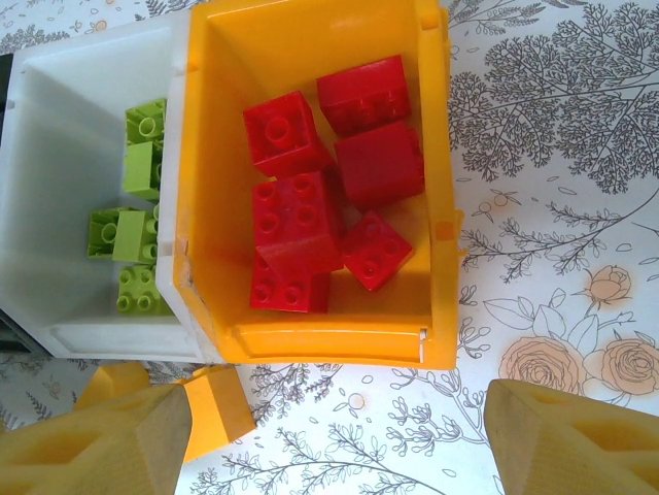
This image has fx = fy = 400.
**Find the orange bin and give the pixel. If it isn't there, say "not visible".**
(330, 345)

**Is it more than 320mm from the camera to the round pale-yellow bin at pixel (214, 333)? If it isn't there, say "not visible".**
not visible

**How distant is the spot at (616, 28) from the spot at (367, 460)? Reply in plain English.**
Around 272mm, point to point.

